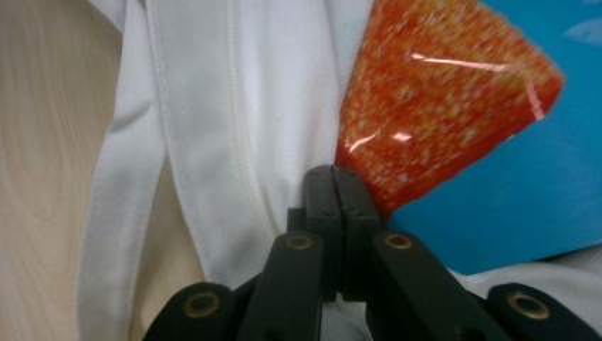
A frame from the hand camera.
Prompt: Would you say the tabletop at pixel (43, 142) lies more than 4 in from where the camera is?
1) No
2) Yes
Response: 2) Yes

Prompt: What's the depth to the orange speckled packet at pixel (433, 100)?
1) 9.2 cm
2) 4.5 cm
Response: 1) 9.2 cm

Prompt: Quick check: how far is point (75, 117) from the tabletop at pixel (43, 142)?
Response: 2.2 cm

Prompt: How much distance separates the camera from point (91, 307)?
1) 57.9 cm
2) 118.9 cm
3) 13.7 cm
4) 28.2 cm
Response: 3) 13.7 cm

